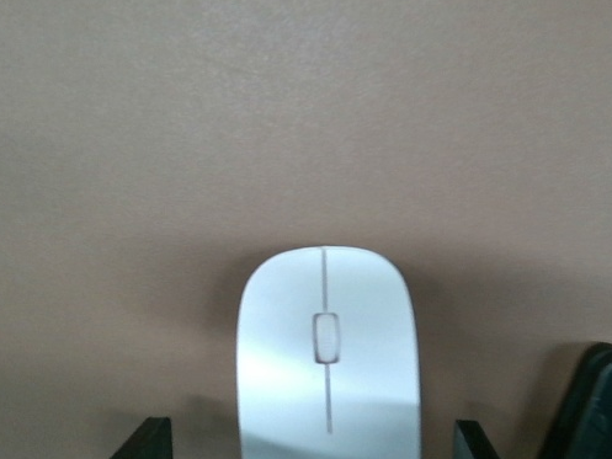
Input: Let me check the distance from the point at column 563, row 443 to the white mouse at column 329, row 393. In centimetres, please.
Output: roughly 8.5 cm
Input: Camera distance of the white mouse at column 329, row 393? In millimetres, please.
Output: roughly 153 mm
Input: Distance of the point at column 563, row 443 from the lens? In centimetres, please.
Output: roughly 15.6 cm
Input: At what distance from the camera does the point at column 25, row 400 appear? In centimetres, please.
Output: roughly 17.8 cm
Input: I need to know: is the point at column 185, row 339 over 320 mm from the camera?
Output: no
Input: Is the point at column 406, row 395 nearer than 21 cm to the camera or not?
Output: yes
